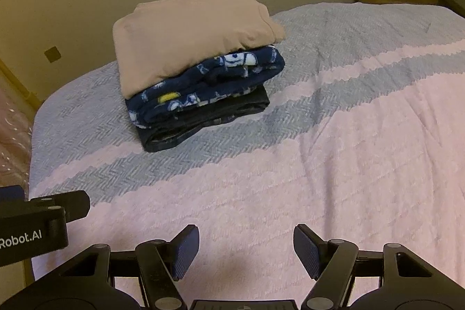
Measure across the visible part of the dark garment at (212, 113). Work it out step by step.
Actual size ~ 23.5 cm
Endpoints: (141, 142), (265, 92)
Apparent size = sqrt((265 - 141)**2 + (142 - 92)**2) = 134 px
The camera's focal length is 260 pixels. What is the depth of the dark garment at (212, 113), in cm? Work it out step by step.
Distance = focal length * actual size / apparent size = 260 * 23.5 / 134 = 45.6 cm
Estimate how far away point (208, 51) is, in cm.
36.4
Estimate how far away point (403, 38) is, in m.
0.51
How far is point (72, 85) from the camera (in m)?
0.53
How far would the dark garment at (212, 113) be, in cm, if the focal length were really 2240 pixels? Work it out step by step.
Distance = focal length * actual size / apparent size = 2240 * 23.5 / 134 = 392.8 cm
